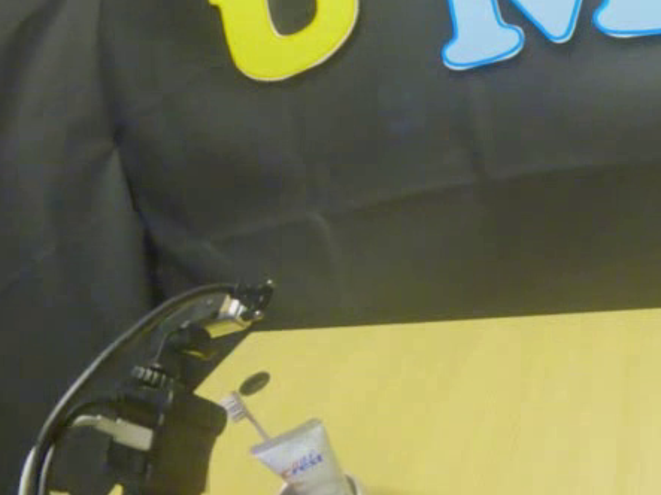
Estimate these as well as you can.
1. Camera distance of point x=525, y=219?
626 millimetres
2. Depth order question: does point x=427, y=73 come after point x=508, y=346 going away from the camera? Write 1 for yes and 0 for no.
1
3. For this image, determine the depth of point x=431, y=263.
754 millimetres
4. What distance is point x=484, y=419 from the camera at?
430 millimetres
